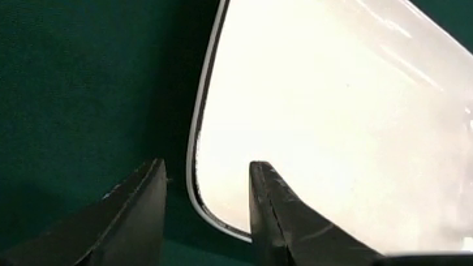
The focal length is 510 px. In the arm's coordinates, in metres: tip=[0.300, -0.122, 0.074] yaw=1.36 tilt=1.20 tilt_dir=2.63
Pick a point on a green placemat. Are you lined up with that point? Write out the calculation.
Green placemat: pixel (24, 64)
Where the gripper would land if lowered vertically: (123, 185)
Gap right in the picture ~ -0.041 m
Gap up in the picture ~ 0.041 m
Picture right, in the arm's axes = (cos(yaw), sin(yaw)) = (cos(1.36), sin(1.36)) = (0.209, 0.978)
Picture up, in the arm's axes = (-sin(yaw), cos(yaw)) = (-0.978, 0.209)
Move = gap right * picture right + gap up * picture up = -0.041 * (0.209, 0.978) + 0.041 * (-0.978, 0.209) = (-0.049, -0.032) m
New position = tip + move = (0.300, -0.122) + (-0.049, -0.032) = (0.251, -0.154) m
Length of the move = sqrt((-0.049)**2 + (-0.032)**2) = 0.059 m
Lined up (within 0.02 m)? 0.059 >= 0.02, so no
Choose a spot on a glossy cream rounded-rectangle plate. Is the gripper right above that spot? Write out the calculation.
Glossy cream rounded-rectangle plate: pixel (332, 84)
Where the gripper would land if lowered vertically: (123, 185)
Gap right in the picture ~ 0.112 m
Gap up in the picture ~ 0.058 m
Picture right, in the arm's axes = (cos(yaw), sin(yaw)) = (cos(1.36), sin(1.36)) = (0.209, 0.978)
Picture up, in the arm's axes = (-sin(yaw), cos(yaw)) = (-0.978, 0.209)
Move = gap right * picture right + gap up * picture up = 0.112 * (0.209, 0.978) + 0.058 * (-0.978, 0.209) = (-0.033, 0.122) m
New position = tip + move = (0.300, -0.122) + (-0.033, 0.122) = (0.267, 0.000) m
Length of the move = sqrt((-0.033)**2 + 0.122**2) = 0.126 m
Lined up (within 0.02 m)? 0.126 >= 0.02, so no
